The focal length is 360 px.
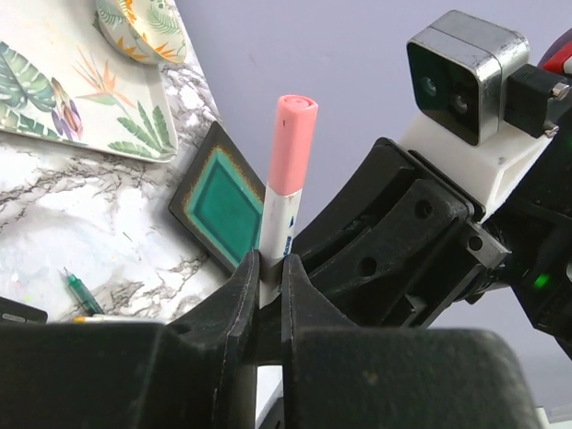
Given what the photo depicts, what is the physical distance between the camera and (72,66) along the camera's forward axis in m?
0.357

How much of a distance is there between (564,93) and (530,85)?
0.012 meters

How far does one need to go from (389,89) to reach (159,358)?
589mm

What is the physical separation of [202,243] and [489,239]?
329 millimetres

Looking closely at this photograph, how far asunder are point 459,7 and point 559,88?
0.490 meters

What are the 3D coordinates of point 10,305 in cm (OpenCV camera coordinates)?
(-17.9, 6.0, 23.4)

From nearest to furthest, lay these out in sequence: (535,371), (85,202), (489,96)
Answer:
1. (489,96)
2. (85,202)
3. (535,371)

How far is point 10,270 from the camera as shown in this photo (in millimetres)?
253

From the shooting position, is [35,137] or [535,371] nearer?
[35,137]

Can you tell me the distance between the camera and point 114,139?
37.7cm

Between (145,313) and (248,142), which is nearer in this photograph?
(145,313)

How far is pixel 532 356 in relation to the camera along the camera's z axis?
0.584 metres

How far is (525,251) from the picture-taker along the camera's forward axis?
0.198 metres

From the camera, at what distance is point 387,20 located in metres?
0.545

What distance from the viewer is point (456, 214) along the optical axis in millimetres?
139

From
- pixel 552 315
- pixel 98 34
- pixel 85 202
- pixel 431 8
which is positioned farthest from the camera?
pixel 431 8

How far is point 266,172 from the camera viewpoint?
2.139ft

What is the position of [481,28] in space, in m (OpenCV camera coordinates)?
(0.073, -0.069, 0.133)

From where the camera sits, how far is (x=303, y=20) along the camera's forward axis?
1.932ft

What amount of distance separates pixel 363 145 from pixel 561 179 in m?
0.420

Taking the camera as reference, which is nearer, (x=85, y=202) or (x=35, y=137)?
(x=35, y=137)

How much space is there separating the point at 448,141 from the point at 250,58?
1.799ft

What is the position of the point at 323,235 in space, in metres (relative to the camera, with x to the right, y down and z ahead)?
(0.017, 0.010, 0.166)
